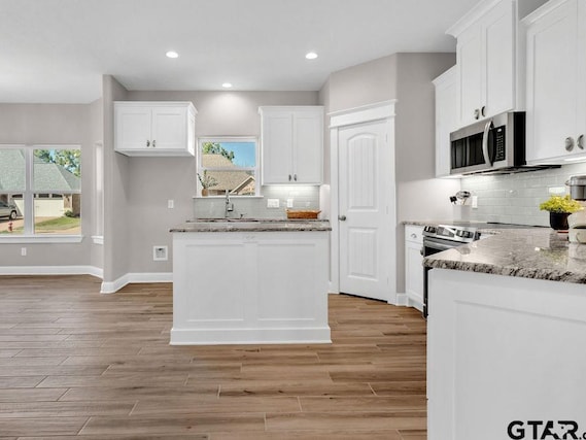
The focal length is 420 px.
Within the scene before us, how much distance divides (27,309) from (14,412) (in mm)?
2606

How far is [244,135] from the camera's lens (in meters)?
6.14

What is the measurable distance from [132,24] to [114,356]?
2952 millimetres

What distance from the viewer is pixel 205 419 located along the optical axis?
216 centimetres

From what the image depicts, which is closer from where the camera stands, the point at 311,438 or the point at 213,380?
the point at 311,438

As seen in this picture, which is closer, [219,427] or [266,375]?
[219,427]

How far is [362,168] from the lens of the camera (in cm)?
502

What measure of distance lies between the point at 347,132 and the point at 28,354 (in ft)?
13.0

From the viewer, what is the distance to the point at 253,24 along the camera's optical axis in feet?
12.9

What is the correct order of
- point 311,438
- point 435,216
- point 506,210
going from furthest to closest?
point 435,216 → point 506,210 → point 311,438

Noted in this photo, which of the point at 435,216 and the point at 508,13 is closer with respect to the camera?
the point at 508,13

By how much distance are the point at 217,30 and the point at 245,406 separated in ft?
11.2

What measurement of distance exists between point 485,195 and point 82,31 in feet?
14.0

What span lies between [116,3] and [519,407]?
3885mm

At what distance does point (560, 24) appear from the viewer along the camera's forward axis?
8.88ft

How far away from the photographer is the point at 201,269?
333 centimetres

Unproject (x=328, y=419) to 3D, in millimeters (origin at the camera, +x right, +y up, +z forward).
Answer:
(180, -1033, 2175)

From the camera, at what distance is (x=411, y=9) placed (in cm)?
370

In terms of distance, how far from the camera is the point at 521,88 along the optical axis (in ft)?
10.1

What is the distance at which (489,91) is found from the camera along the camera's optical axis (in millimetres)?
3372

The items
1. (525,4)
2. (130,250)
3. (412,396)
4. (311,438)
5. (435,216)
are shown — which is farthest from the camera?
(130,250)

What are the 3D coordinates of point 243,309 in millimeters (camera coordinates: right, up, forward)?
(-400, -724, 3376)

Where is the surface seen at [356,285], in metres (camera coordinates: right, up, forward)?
(0.76, -0.79, 5.06)
